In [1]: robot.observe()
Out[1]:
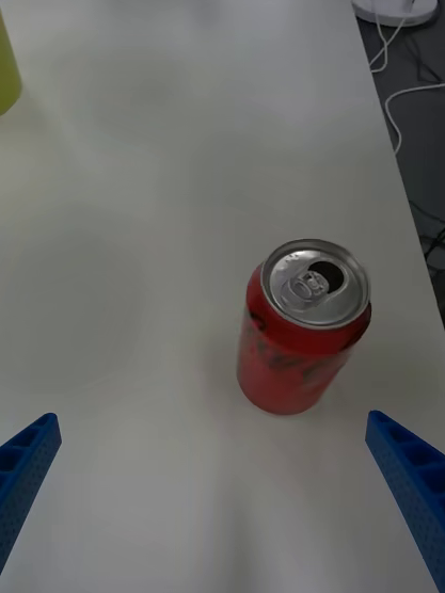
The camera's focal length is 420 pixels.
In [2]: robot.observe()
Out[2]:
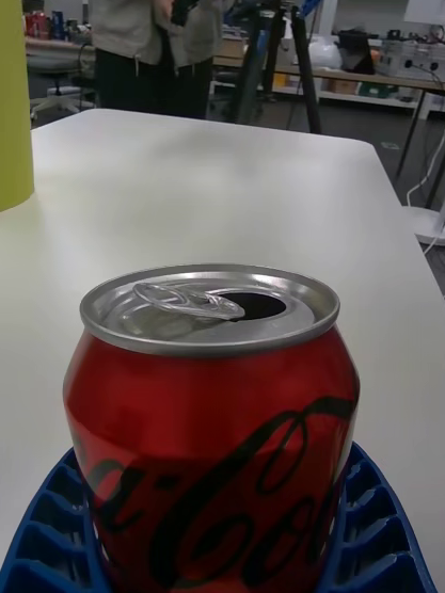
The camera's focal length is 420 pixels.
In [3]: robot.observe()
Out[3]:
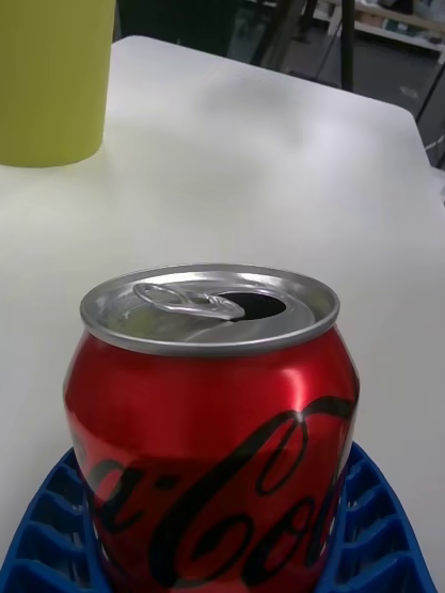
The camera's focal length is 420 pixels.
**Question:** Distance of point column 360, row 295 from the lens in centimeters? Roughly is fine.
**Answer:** 39 cm

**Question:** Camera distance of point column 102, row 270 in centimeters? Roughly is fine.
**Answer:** 34 cm

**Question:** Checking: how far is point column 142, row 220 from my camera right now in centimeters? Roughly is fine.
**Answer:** 41 cm

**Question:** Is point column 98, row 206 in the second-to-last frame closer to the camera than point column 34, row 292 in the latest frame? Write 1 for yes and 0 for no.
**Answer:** 0

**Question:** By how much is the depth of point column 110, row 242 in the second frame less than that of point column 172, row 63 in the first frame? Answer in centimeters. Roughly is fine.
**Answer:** 15 cm

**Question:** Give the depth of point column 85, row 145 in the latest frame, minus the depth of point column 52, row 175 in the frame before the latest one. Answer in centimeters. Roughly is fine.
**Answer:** -9 cm

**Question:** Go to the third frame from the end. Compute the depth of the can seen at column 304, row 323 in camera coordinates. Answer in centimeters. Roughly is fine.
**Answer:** 20 cm

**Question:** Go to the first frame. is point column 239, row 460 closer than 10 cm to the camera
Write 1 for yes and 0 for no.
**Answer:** 0

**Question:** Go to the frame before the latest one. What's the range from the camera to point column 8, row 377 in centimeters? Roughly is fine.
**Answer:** 24 cm

